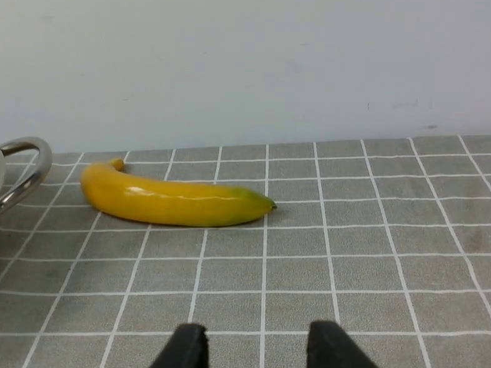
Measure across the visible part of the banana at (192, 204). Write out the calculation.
Physical size ≈ 16.2 cm
Edges: (80, 179), (256, 219)
Size in pixels = √((256 − 80)² + (219 − 179)²) = 180 px
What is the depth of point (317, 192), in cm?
50.3
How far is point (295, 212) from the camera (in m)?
0.477
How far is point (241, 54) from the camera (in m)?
0.541
